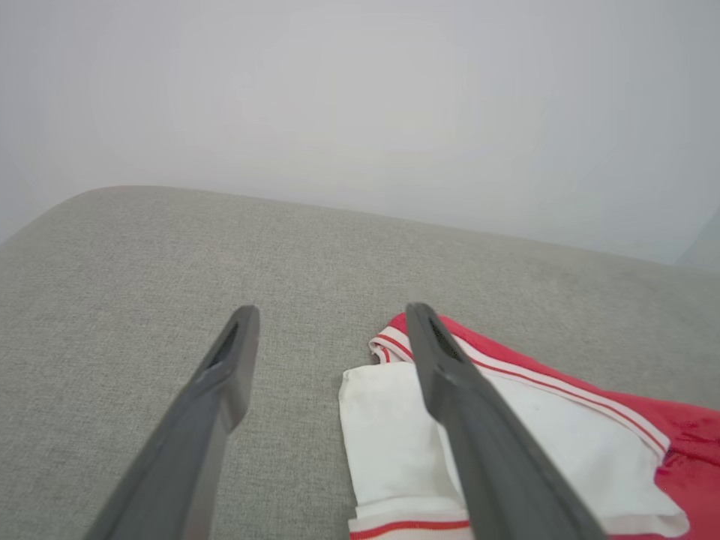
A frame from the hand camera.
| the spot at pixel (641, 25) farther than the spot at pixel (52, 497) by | 0.33 meters |
